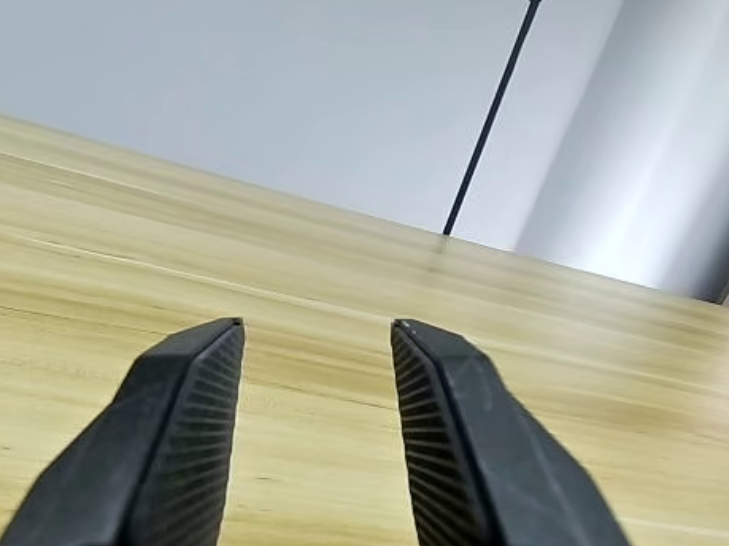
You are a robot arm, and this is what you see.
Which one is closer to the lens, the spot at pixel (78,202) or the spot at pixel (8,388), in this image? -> the spot at pixel (8,388)
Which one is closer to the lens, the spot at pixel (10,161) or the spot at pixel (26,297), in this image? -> the spot at pixel (26,297)
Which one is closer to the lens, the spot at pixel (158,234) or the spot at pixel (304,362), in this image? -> the spot at pixel (304,362)
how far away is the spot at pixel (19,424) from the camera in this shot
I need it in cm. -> about 17.2 centimeters
